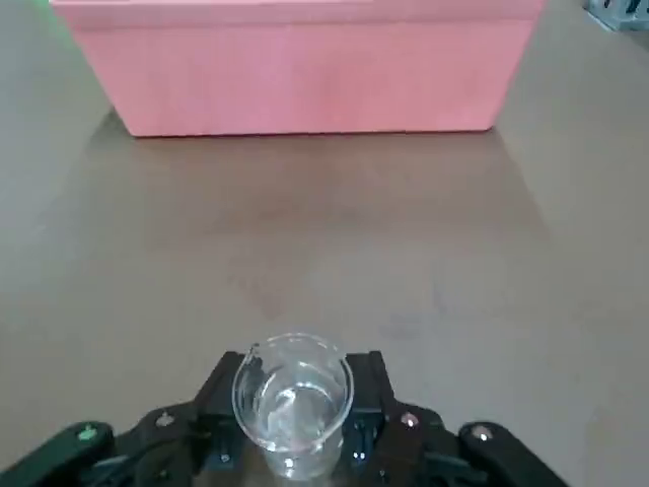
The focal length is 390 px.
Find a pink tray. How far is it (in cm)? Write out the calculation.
Position in the image: (190, 66)
Endpoints: (92, 67), (515, 67)
Apparent size = 515 - 92 = 423 px
Physical size ≈ 29.7 cm
Distance from the camera = focal length · physical size / apparent size = 390 · 29.7 / 423 = 27.4 cm
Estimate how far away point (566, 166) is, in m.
0.286
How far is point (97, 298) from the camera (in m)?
0.218
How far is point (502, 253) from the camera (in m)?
0.233
